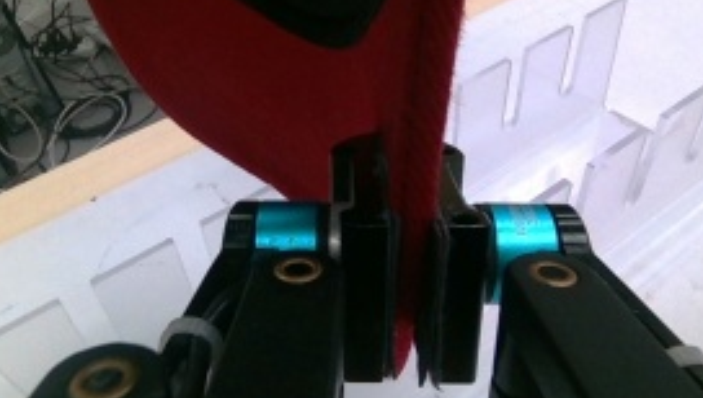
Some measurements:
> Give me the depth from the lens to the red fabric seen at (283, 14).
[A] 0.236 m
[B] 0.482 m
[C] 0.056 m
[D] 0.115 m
[D]
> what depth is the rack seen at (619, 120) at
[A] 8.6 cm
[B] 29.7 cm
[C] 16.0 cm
[B]
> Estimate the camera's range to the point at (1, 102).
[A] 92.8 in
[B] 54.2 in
[B]
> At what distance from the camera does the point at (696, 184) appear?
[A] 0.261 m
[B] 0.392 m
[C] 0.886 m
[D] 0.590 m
[A]
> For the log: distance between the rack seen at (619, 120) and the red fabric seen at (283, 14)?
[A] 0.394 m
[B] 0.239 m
[B]
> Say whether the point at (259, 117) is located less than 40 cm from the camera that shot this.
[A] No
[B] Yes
[B]
